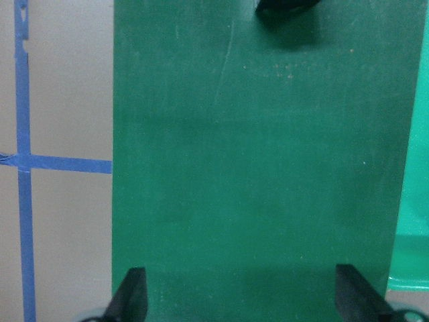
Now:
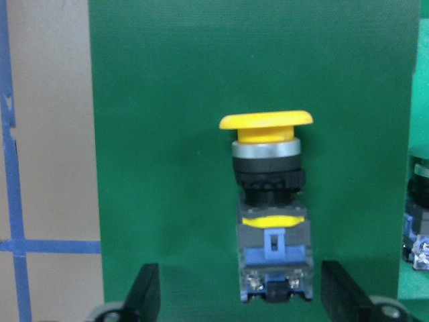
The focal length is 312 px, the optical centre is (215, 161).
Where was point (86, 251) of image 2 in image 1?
[90, 171]
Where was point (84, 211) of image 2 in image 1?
[91, 130]
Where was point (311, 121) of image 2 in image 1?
moved
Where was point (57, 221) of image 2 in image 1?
[64, 138]
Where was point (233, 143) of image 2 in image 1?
moved
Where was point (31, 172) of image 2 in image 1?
[41, 87]
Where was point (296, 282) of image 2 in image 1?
moved
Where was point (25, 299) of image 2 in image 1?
[27, 216]
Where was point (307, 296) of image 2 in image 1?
moved
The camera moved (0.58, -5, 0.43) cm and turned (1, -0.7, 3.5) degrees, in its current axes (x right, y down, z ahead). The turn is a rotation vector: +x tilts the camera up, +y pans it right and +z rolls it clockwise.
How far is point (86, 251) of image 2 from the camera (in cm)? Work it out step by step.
Same point in image 1: (90, 171)
Lens distortion: small
With the camera's turn undone = (90, 171) rotated by (-1, 0.7, -3.5) degrees = (95, 184)
Shift in y = 184 - 251 = -67 px
Pixels from centre = 184 - 161 = 23 px
Depth = (focal length * move down - pixels from centre * move ahead) / shift = (312 * (-5) - 23 * 0.43) / (-67) = (-1560 - 9.89) / (-67) = -1569.89 / (-67) = 23.4 cm
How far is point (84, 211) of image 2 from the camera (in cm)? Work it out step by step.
Same point in image 1: (91, 130)
Lens distortion: small
With the camera's turn undone = (91, 130) rotated by (-1, 0.7, -3.5) degrees = (94, 143)
Shift in y = 143 - 211 = -68 px
Pixels from centre = 143 - 161 = -18 px
Depth = (focal length * move down - pixels from centre * move ahead) / shift = (312 * (-5) - (-18) * 0.43) / (-68) = (-1560 - (-7.74)) / (-68) = -1552.26 / (-68) = 22.8 cm
